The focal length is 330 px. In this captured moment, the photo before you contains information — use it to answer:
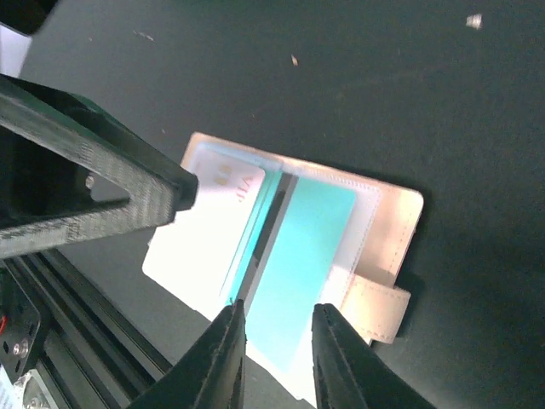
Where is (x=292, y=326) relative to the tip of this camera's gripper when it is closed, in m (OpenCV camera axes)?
(0.008, 0.023, 0.059)

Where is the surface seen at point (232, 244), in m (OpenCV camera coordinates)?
(-0.020, 0.022, 0.187)

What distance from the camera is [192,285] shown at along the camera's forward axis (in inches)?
7.89

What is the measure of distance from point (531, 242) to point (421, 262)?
1.52 inches

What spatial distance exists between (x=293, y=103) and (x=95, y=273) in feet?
0.698

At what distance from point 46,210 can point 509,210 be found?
19.1 cm

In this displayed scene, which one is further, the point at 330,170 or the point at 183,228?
the point at 183,228

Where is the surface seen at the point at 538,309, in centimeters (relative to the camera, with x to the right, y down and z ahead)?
(9.5, 3.7, 11.6)

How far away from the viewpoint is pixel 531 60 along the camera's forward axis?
0.433 ft

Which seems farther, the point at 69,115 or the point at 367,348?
the point at 69,115

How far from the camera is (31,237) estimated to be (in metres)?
0.111

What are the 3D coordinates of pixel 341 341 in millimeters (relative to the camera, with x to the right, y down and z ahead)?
(15, 28, 69)

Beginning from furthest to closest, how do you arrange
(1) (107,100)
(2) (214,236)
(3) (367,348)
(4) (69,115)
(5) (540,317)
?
(1) (107,100) > (2) (214,236) > (4) (69,115) > (5) (540,317) > (3) (367,348)

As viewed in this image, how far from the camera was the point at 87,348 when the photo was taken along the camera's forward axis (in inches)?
10.18

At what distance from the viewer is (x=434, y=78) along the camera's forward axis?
0.499ft

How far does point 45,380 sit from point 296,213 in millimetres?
277

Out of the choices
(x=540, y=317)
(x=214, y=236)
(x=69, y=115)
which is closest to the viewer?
(x=540, y=317)

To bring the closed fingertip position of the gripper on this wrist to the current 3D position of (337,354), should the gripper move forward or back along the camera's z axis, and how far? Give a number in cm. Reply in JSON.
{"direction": "back", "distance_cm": 3.1}

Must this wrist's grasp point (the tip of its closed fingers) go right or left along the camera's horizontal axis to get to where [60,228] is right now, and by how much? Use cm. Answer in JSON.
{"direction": "left", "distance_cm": 7.4}

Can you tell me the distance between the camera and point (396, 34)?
0.167 metres

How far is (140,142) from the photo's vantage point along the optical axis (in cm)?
15.7

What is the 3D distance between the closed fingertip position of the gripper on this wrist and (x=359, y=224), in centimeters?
6.1

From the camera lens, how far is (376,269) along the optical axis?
0.144m

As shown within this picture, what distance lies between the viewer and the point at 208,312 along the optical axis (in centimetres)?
19.0

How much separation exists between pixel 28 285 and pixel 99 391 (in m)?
0.156

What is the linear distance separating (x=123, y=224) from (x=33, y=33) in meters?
0.099
